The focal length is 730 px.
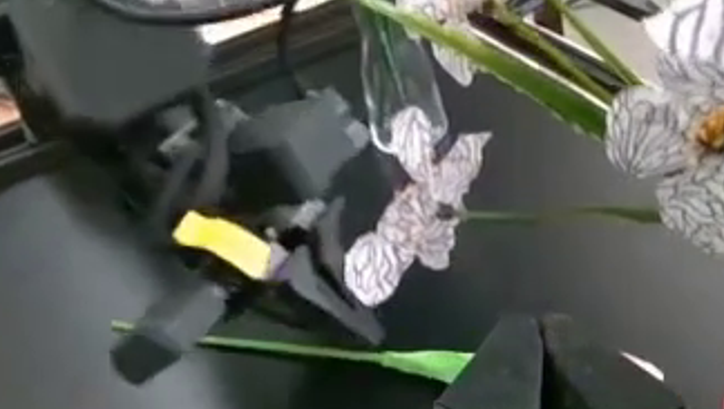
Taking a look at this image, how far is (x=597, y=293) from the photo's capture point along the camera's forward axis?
40.9 centimetres

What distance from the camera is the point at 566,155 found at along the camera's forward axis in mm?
515

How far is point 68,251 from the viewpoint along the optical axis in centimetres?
55.6

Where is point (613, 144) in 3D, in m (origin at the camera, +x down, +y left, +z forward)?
(-0.011, -0.044, 0.122)

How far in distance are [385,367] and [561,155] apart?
0.708ft

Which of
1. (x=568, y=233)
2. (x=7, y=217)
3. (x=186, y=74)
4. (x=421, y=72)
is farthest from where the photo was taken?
(x=7, y=217)

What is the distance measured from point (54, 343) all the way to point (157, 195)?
0.612ft

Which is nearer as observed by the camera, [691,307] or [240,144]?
[240,144]

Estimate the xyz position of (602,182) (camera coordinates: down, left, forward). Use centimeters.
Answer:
(-1.6, -16.7, 48.2)

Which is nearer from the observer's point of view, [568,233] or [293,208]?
[293,208]

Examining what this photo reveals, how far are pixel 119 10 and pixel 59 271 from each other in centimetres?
30.8

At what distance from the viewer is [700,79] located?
11.2 cm

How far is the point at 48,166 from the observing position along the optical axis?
656 millimetres

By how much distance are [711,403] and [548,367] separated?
0.307m

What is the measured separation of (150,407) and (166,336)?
128mm

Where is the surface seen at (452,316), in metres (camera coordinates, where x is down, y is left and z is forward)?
(0.066, -0.054, 0.422)

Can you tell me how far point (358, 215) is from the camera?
1.667 feet

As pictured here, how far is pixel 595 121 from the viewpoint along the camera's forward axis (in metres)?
0.145

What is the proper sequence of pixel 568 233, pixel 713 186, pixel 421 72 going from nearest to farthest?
pixel 713 186 < pixel 568 233 < pixel 421 72

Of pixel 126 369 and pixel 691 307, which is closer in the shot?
pixel 126 369

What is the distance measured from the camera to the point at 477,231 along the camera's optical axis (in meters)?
0.474

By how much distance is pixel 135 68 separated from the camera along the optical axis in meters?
0.284

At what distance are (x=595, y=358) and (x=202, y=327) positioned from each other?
0.850 ft
